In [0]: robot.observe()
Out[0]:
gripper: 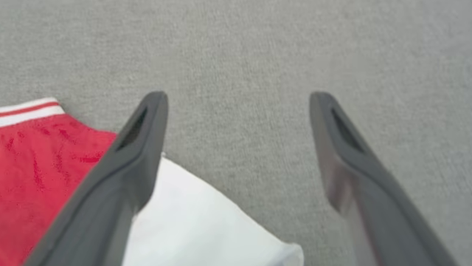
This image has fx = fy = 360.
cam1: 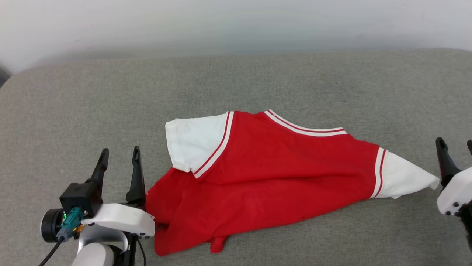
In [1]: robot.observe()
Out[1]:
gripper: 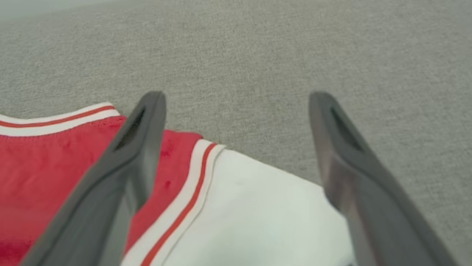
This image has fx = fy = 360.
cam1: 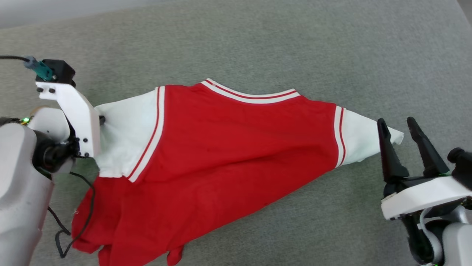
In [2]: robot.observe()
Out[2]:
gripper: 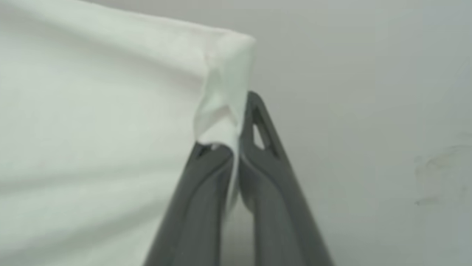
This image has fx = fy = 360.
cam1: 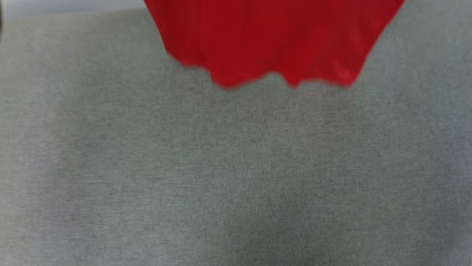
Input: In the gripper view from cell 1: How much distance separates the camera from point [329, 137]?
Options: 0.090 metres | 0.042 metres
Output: 0.090 metres
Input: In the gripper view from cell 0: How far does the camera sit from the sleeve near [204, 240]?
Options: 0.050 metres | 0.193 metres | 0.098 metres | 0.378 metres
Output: 0.193 metres
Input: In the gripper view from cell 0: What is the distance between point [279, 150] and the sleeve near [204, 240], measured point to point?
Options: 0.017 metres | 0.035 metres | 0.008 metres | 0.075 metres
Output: 0.075 metres
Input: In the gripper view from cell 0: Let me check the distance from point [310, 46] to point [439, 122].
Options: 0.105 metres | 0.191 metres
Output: 0.105 metres
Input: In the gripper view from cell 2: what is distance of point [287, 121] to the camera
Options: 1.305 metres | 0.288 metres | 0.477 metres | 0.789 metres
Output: 0.477 metres
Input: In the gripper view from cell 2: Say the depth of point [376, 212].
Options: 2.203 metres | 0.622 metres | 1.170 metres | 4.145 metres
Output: 0.622 metres
